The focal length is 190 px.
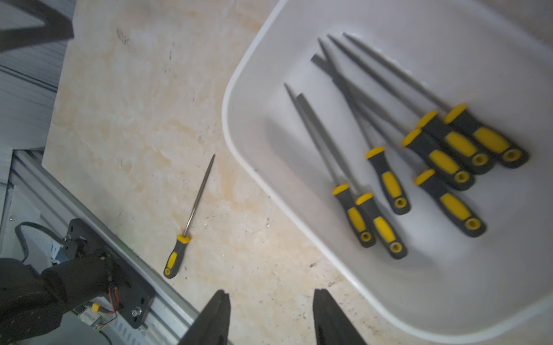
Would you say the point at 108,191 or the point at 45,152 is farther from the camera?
the point at 45,152

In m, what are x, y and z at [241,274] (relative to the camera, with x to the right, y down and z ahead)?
(-0.040, 0.113, 0.246)

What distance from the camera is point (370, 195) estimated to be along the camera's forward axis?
185 mm

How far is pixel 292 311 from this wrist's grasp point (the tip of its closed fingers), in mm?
162

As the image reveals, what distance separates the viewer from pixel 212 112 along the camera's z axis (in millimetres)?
249

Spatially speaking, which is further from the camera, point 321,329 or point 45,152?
point 45,152

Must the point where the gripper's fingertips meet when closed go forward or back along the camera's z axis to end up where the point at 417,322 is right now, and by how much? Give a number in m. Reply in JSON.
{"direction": "forward", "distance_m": 0.035}

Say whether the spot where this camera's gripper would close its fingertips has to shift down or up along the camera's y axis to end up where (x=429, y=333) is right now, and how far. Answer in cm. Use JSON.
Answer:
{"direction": "down", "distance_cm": 4.3}

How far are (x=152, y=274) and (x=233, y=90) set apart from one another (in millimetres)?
292

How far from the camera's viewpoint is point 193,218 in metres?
0.268

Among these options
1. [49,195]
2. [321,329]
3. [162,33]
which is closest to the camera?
[321,329]

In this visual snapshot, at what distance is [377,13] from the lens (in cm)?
17.0

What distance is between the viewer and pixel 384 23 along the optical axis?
174mm

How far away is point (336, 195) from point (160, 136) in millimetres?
252

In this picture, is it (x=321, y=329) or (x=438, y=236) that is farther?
(x=438, y=236)

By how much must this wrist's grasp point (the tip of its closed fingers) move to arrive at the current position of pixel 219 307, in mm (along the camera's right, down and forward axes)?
(-22, -3, -18)

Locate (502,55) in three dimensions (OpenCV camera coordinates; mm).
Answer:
(152, -77, 128)

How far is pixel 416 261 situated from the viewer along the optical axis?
0.172 m

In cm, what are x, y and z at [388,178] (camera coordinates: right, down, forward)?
(10.5, 0.0, 17.6)

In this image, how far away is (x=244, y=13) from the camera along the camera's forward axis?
0.742 ft

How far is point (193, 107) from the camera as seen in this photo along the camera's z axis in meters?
0.258

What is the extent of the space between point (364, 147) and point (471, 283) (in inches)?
4.92

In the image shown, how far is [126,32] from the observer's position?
29.2cm

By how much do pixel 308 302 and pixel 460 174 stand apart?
0.184 m

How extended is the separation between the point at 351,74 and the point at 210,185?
0.659 feet

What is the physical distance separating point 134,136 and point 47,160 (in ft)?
0.816

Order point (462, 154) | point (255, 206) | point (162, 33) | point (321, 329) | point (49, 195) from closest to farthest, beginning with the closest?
point (321, 329) → point (462, 154) → point (255, 206) → point (162, 33) → point (49, 195)
